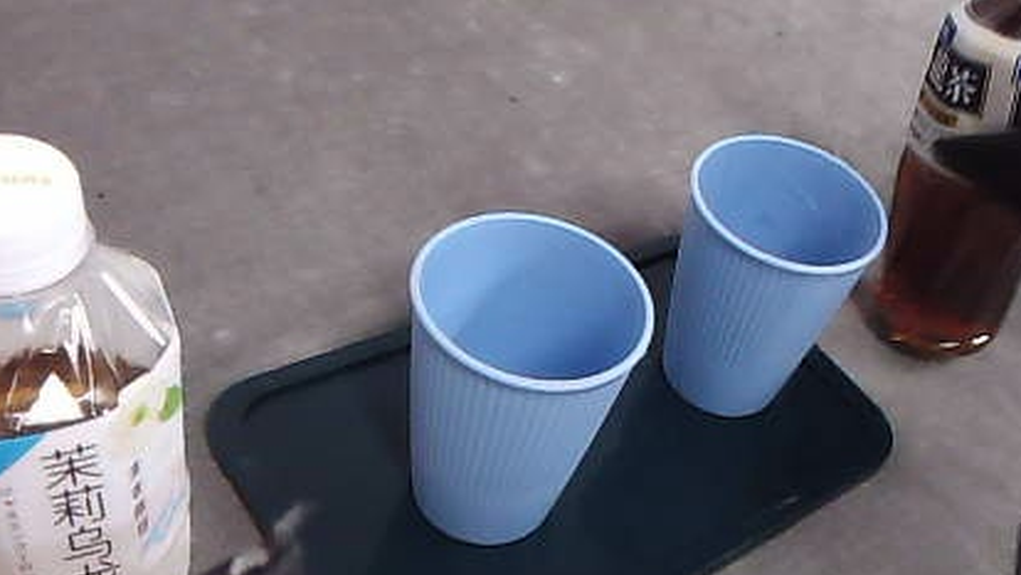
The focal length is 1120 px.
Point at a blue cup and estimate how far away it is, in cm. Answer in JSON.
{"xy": [783, 228], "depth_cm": 49.9}
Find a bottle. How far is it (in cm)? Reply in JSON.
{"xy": [20, 356], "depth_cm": 23.1}
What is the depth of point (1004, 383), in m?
0.58
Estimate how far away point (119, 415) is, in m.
0.24
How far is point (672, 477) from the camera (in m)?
0.48
